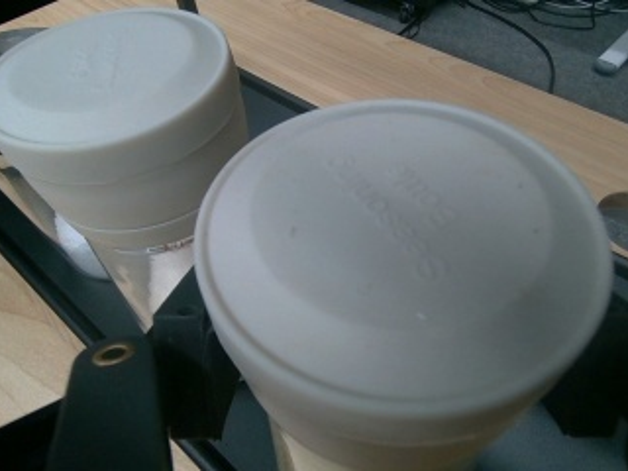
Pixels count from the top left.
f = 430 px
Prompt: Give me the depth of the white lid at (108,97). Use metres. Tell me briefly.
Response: 0.091 meters.

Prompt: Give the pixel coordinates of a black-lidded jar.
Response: I don't see any black-lidded jar in this image.

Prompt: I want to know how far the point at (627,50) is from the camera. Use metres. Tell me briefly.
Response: Looks like 1.449 meters.

